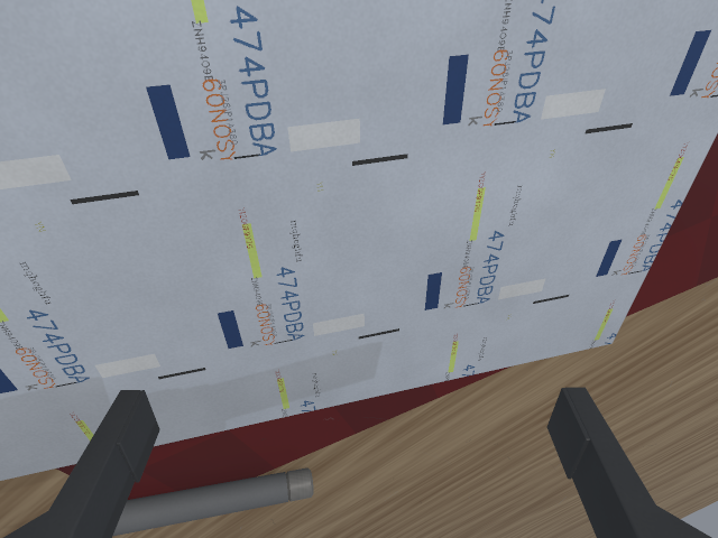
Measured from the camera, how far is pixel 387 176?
109 mm

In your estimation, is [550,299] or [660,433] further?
[660,433]

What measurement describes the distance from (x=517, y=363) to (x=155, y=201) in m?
0.14

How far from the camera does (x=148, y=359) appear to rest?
12.8 centimetres

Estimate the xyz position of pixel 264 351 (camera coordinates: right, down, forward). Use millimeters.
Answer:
(-28, 24, 137)

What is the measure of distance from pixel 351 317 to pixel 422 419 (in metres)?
0.07

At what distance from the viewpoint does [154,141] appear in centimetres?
9.1

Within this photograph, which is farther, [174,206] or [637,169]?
[637,169]

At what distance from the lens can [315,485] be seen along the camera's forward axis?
0.20 metres

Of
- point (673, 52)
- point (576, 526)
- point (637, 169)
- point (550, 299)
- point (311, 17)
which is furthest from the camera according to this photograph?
point (576, 526)

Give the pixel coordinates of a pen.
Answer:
(214, 500)

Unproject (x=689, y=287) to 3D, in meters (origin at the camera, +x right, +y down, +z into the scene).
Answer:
(0.121, 0.007, 0.170)

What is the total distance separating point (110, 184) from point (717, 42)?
0.14 meters

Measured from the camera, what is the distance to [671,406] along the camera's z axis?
0.23m

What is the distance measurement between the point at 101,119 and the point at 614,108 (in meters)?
0.11

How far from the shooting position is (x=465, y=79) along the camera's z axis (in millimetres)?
99

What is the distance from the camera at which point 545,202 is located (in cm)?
12.6

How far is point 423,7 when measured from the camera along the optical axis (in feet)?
0.29
